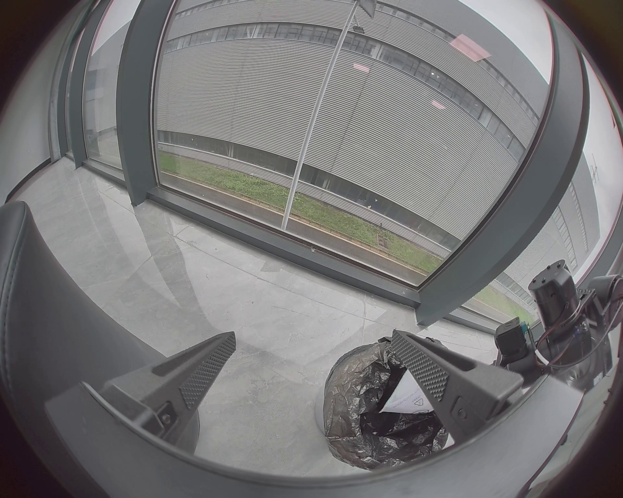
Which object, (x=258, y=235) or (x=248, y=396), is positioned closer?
(x=248, y=396)

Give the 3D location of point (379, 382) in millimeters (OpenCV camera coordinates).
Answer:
(104, 203, 205)

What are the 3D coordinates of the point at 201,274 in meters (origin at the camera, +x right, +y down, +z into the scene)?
(-0.361, 0.079, 0.484)

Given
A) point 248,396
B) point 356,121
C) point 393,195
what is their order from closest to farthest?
point 248,396 → point 356,121 → point 393,195

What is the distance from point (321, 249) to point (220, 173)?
0.496 meters

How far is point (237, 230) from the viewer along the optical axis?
61.3cm

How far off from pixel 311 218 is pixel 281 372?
48.8 centimetres

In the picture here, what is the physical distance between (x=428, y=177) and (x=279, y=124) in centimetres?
45.9

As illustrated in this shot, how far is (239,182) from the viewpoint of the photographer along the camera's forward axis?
0.566 m

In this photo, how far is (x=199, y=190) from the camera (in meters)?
0.626

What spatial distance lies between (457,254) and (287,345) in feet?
2.193

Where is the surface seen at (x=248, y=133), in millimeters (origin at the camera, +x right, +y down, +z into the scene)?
(-200, -369, 445)

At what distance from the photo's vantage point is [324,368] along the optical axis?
1.321 ft

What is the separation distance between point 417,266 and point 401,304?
0.592 ft

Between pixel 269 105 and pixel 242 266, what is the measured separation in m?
0.522

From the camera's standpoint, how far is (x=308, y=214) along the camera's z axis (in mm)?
587

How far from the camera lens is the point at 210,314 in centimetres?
41.2

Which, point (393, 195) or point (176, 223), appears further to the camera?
point (176, 223)

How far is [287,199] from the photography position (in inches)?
22.26

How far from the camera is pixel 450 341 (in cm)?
57.2

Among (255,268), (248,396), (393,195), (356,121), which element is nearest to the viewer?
(248,396)

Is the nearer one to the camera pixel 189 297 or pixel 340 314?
pixel 189 297

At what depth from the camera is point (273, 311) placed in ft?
1.584
